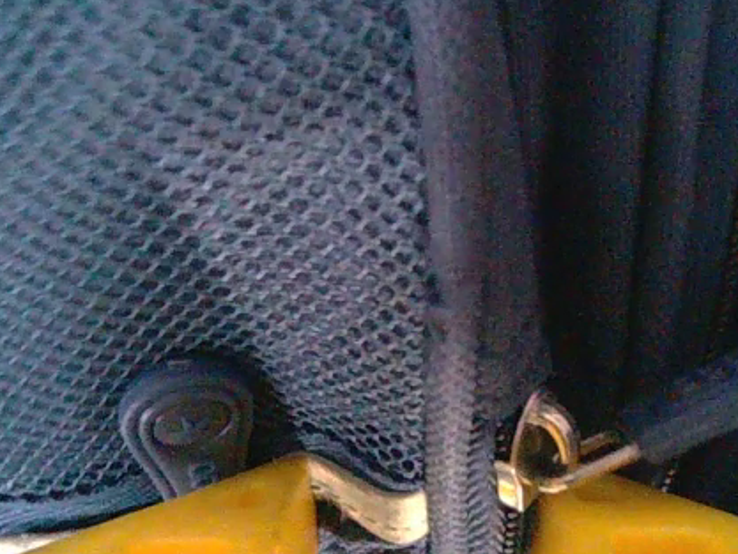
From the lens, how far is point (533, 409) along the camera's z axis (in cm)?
8.0

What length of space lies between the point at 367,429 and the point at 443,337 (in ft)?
0.054

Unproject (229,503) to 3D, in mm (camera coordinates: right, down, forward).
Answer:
(-15, 24, 78)

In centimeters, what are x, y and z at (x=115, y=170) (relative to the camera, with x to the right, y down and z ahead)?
(-2.3, -1.0, 6.5)

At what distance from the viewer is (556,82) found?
7.5 cm

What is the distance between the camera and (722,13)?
7.3cm

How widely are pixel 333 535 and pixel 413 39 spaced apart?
6.2 centimetres

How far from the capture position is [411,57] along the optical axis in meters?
0.061

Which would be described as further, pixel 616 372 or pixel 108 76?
pixel 616 372

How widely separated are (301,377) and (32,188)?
1.33 inches

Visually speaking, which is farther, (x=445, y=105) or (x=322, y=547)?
(x=322, y=547)

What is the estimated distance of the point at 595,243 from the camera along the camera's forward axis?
0.268 feet

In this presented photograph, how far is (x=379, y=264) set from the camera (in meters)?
0.071

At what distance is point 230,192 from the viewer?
0.221 ft

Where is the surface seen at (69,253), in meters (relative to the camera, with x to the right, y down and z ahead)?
(-0.030, -0.002, 0.071)

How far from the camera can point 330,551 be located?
0.090m

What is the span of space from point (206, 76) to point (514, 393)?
4.7cm

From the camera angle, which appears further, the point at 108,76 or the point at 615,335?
the point at 615,335

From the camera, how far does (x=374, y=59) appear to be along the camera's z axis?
0.200 feet

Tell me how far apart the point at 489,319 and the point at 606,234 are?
0.020 metres

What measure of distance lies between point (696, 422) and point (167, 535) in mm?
57
